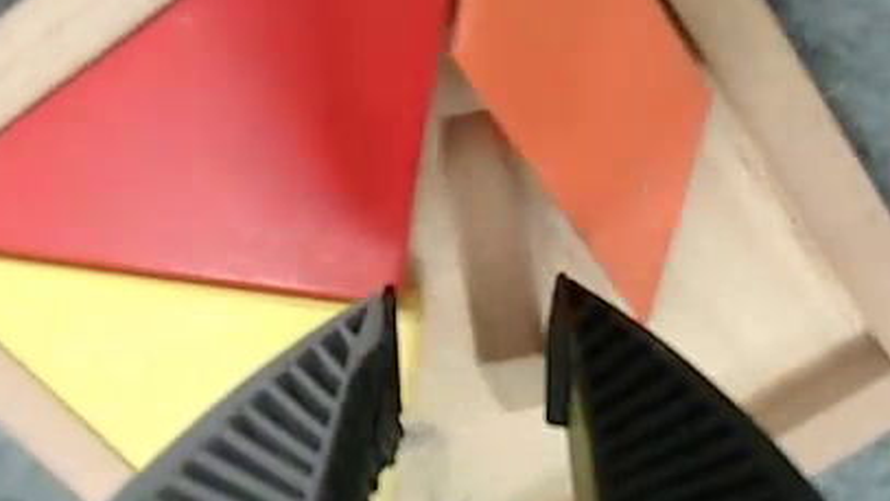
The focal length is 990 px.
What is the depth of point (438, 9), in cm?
13.0
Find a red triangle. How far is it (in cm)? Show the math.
Position in the image: (237, 147)
Opposite edges: (178, 0), (390, 282)
Apparent size = sqrt((390 - 178)^2 + (282 - 0)^2) = 353 px
Actual size ≈ 4.9 cm
Depth = focal length * actual size / apparent size = 990 * 4.9 / 353 = 13.7 cm
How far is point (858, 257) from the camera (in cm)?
15.2
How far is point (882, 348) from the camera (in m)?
0.160
